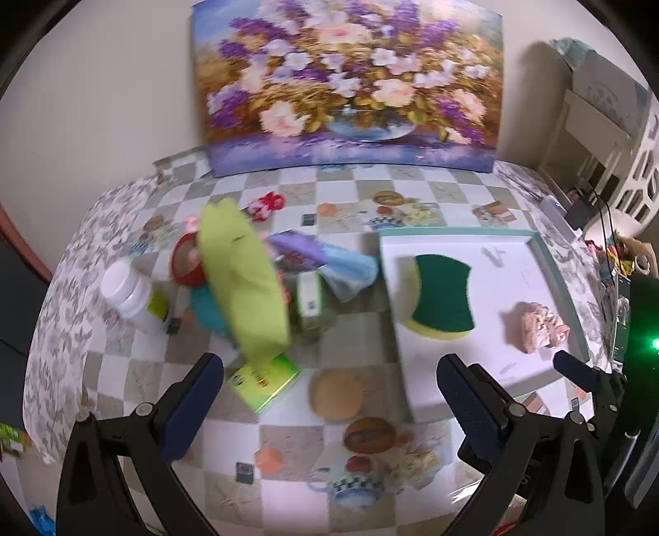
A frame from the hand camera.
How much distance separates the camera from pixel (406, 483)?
185 mm
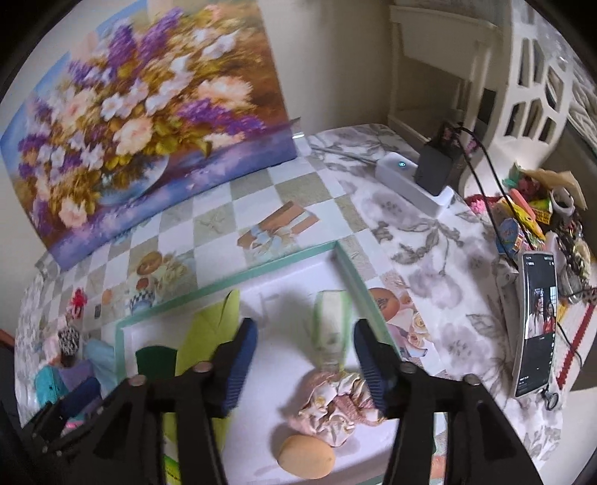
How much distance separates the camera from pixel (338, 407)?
159 mm
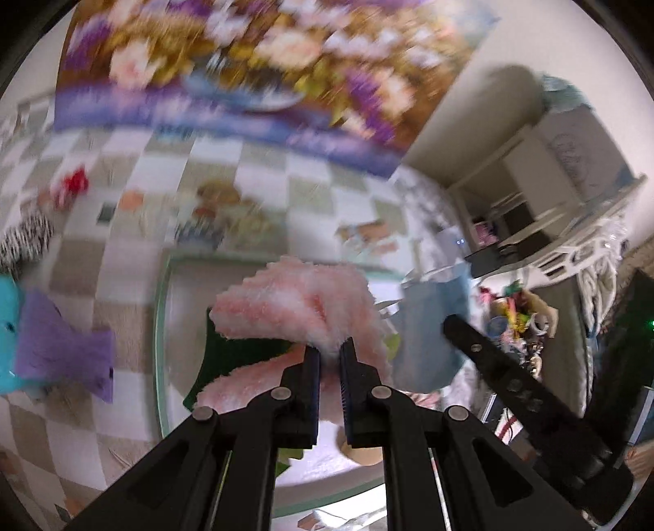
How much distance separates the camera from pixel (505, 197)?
656 mm
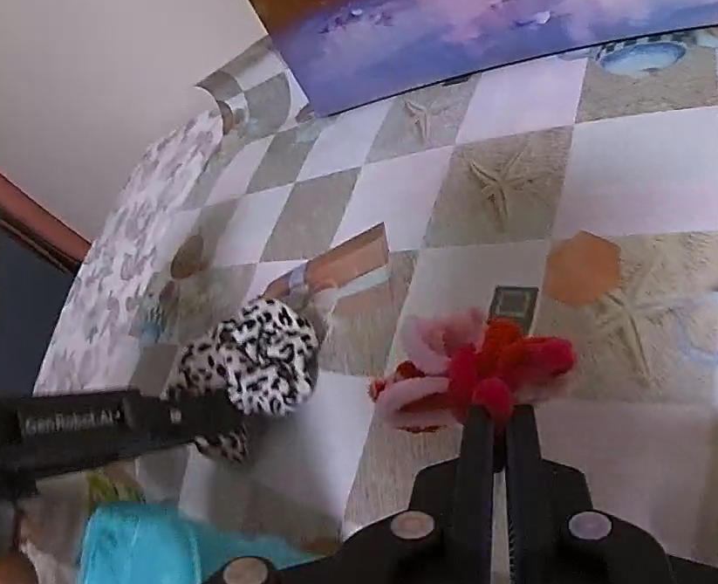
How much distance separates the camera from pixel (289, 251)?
320 mm
